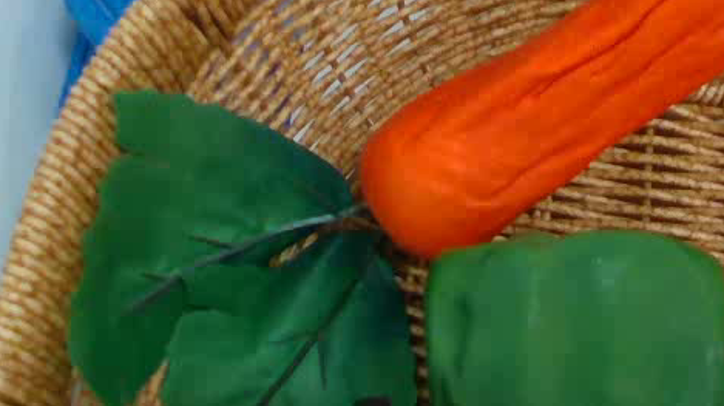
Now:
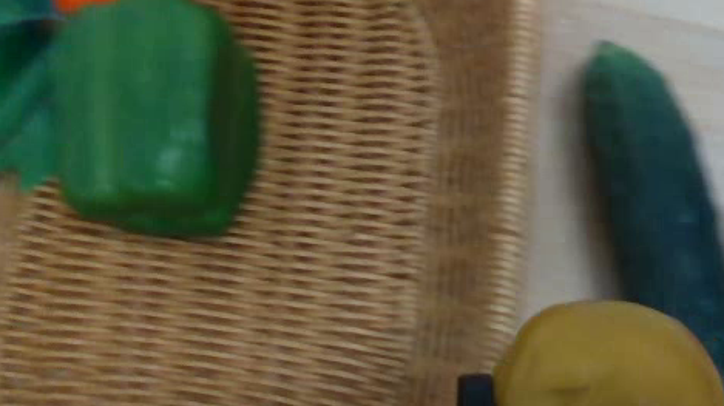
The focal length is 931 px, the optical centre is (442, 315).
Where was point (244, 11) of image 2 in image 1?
[630, 211]
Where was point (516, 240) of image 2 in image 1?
out of view
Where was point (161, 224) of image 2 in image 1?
out of view
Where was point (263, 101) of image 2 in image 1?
hidden
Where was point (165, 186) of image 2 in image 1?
out of view
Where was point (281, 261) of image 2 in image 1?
out of view
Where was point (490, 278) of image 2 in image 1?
out of view
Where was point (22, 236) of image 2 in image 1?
out of view
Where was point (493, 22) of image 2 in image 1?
out of view
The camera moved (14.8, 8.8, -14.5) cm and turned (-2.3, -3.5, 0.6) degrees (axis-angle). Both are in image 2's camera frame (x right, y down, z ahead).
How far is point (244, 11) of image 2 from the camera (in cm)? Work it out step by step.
In image 1: (630, 211)
Lens distortion: small
Without the rotation = (630, 211) rotated by (2.3, 3.5, -0.6) degrees = (690, 169)
Disparity in x = 690 - 244 = 446 px
Pixels from centre = 690 - 442 = 248 px
Depth = (focal length · move right - pixels from centre · move ahead) / disparity = (931 · 14.8 - 248 · (-14.5)) / 446 = (13778.8 - (-3596)) / 446 = 17374.8 / 446 = 39.0 cm
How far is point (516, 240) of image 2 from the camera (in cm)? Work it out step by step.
In image 1: out of view, so can't triangulate
Depth by eye ≈ 28.1 cm
